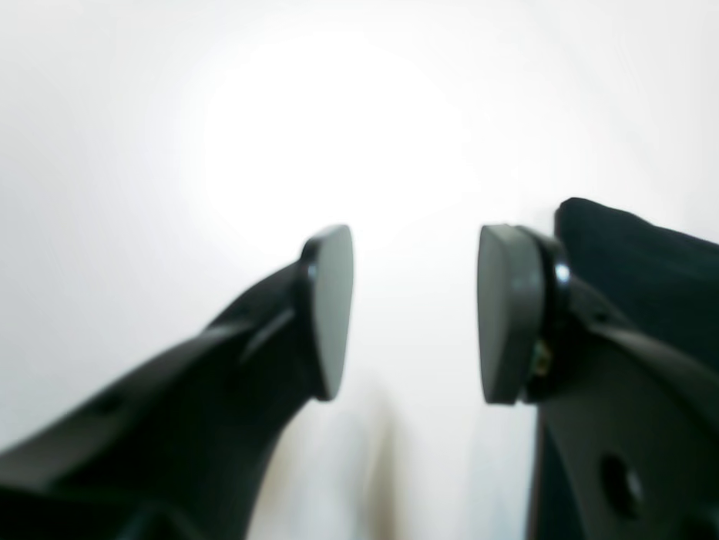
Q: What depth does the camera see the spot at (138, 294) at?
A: Estimated at 183 millimeters.
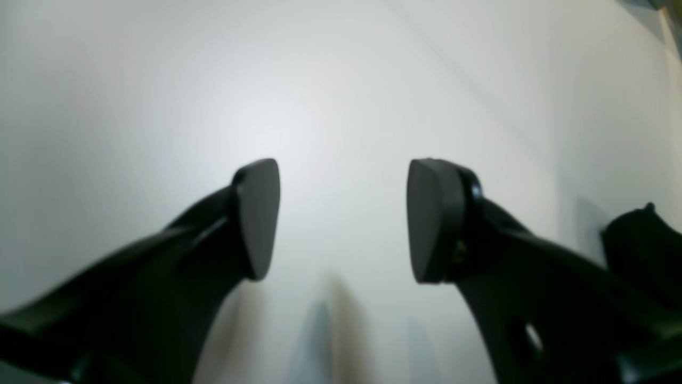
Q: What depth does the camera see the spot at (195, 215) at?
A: Estimated at 77 millimeters.
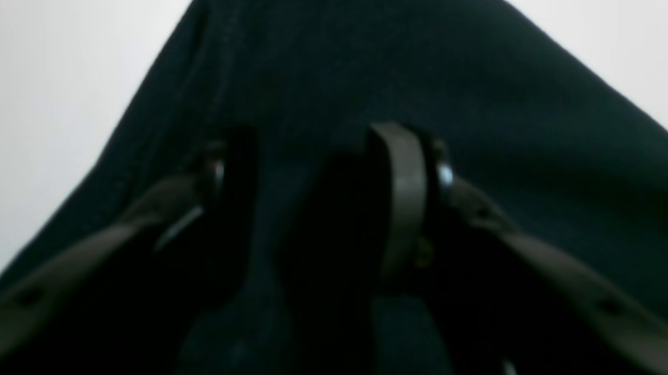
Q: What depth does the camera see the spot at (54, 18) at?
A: Estimated at 109 millimeters.
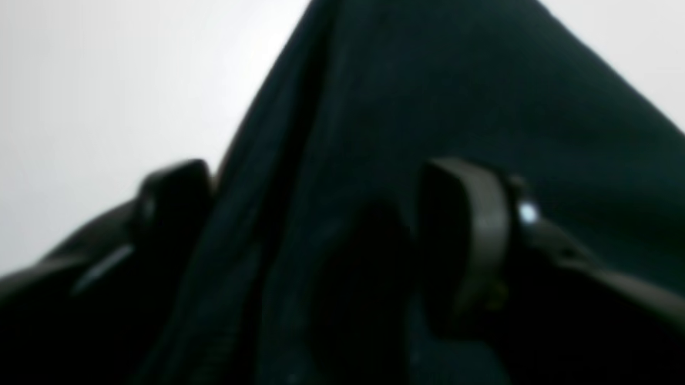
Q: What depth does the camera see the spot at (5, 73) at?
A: Estimated at 107 millimeters.
